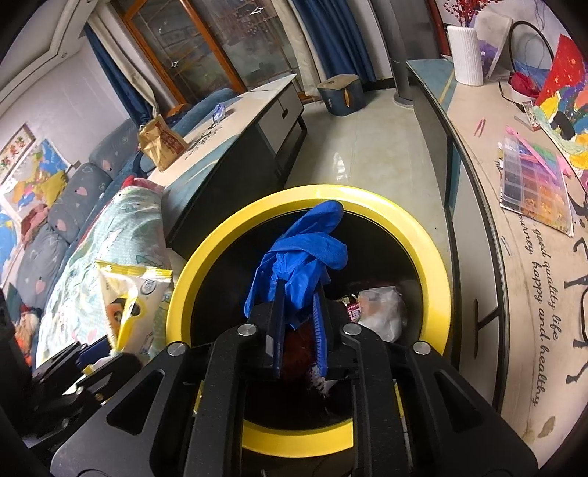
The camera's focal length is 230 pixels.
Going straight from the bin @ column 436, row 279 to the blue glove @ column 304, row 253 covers 4.2 inches.
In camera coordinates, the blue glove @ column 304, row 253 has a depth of 4.6 inches.
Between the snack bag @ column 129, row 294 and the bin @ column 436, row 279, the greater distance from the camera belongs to the bin.
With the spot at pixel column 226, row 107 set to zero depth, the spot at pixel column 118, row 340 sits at -46.0 inches.
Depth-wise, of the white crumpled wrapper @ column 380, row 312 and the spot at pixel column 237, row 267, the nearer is the white crumpled wrapper @ column 380, row 312.
